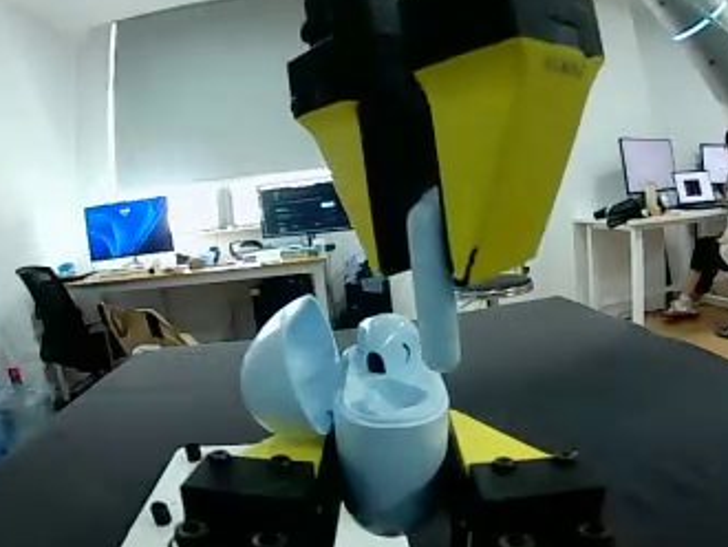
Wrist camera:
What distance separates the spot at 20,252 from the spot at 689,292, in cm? 379 cm
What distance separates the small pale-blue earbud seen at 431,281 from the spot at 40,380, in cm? 263 cm
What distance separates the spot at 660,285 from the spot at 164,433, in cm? 306 cm
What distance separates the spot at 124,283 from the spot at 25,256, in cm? 73 cm
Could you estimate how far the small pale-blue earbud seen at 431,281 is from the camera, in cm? 8 cm
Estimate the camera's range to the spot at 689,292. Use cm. 221 cm
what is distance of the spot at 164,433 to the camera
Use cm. 37 cm
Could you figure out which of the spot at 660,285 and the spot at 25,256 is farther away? The spot at 660,285
